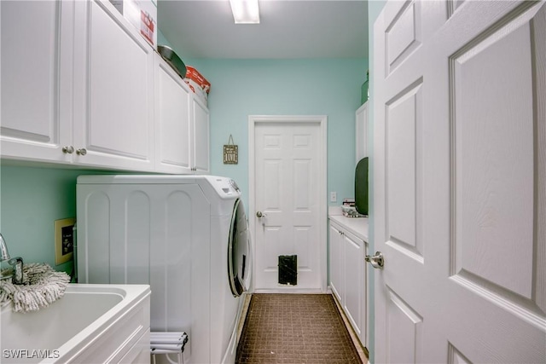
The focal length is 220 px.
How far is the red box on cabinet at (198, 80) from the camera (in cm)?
223.2
